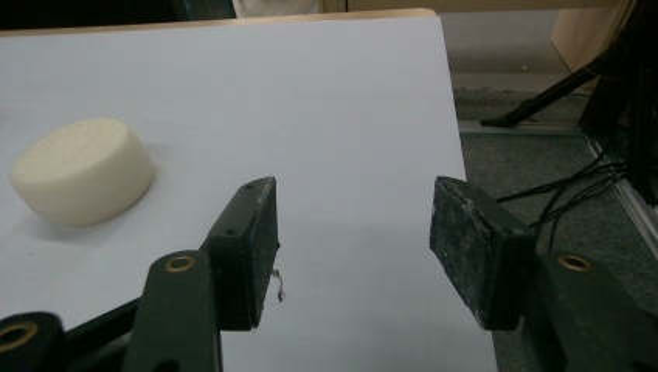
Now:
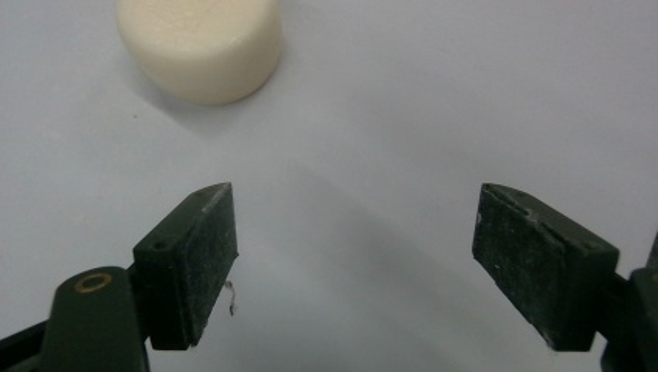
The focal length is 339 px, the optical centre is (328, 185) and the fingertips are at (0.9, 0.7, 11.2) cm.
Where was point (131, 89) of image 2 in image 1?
[29, 237]
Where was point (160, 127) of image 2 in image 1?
[54, 252]
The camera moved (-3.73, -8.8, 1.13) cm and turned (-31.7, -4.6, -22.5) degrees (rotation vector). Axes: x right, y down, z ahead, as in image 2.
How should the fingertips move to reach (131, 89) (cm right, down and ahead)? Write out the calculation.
Match in image 1: (29, 237)
Lens distortion: small
Corrected for the turn = (29, 237) rotated by (31.7, 4.6, 22.5) degrees = (70, -83)
Shift in y = -83 − 89 = -172 px
Pixels from centre = -83 − 185 = -268 px
Depth = (focal length × move down − pixels from centre × move ahead) / shift = (339 × (-8.8) − (-268) × 1.13) / (-172) = (-2983.2 − (-302.84)) / (-172) = -2680.36 / (-172) = 15.6 cm
Right of the camera ≈ -9.2 cm
Down from the camera ≈ -4.5 cm
Offset = (right, down, depth) − fingertips = (-9.2, -4.5, 15.6) − (0.9, 0.7, 11.2) = (-10.1, -5.2, 4.4) cm
Between the fingers? no
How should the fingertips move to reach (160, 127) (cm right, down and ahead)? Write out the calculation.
Match in image 1: (54, 252)
Lens distortion: small
Corrected for the turn = (54, 252) rotated by (31.7, 4.6, 22.5) degrees = (96, -53)
Shift in y = -53 − 127 = -180 px
Pixels from centre = -53 − 185 = -238 px
Depth = (focal length × move down − pixels from centre × move ahead) / shift = (339 × (-8.8) − (-238) × 1.13) / (-180) = (-2983.2 − (-268.94)) / (-180) = -2714.26 / (-180) = 15.1 cm
Right of the camera = (x − centre x) × depth / focal length = (160 − 328) × 15.1 / 339 = -7.5 cm
Down from the camera = (y − centre y) × depth / focal length = (127 − 185) × 15.1 / 339 = -2.6 cm
Offset = (right, down, depth) − fingertips = (-7.5, -2.6, 15.1) − (0.9, 0.7, 11.2) = (-8.4, -3.3, 3.9) cm
Between the fingers? no
